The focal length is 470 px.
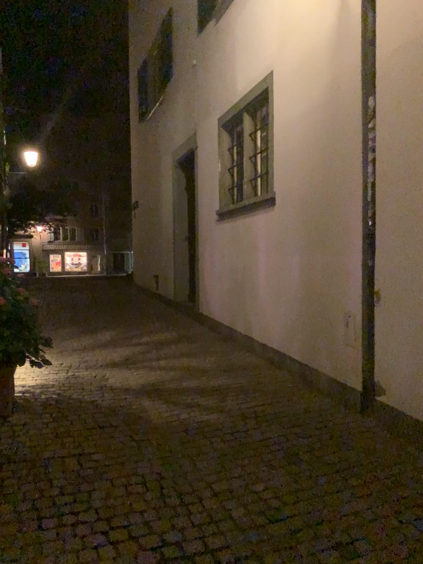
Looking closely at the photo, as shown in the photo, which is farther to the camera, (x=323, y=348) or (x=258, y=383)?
(x=258, y=383)

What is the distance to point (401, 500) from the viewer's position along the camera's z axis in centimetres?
253

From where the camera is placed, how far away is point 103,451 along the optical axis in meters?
3.16

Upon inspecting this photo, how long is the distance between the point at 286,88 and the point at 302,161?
0.87 meters

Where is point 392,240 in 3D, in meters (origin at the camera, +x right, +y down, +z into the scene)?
(1.31, -0.26, 3.40)

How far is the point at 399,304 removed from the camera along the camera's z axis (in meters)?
3.33

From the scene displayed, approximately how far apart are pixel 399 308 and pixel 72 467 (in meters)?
2.43

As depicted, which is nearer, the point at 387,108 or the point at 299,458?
the point at 299,458

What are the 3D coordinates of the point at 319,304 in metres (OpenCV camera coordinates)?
(1.01, 0.26, 4.34)

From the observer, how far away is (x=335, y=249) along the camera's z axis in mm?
4070

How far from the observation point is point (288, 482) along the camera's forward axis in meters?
2.76

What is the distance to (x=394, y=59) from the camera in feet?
10.6

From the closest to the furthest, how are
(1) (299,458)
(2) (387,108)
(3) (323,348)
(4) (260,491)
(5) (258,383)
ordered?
1. (4) (260,491)
2. (1) (299,458)
3. (2) (387,108)
4. (3) (323,348)
5. (5) (258,383)

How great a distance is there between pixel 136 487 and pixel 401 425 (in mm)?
1859

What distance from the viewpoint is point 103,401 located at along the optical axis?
13.5 ft

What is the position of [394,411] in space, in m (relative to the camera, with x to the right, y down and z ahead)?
(1.32, 0.98, 3.38)

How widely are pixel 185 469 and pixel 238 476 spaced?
0.34m

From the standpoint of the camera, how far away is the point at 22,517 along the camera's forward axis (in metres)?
2.40

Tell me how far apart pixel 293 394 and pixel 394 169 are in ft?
6.84

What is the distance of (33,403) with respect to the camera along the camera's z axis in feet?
13.0

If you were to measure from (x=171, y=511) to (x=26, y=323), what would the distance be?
211 cm

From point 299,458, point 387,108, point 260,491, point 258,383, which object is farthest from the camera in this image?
point 258,383
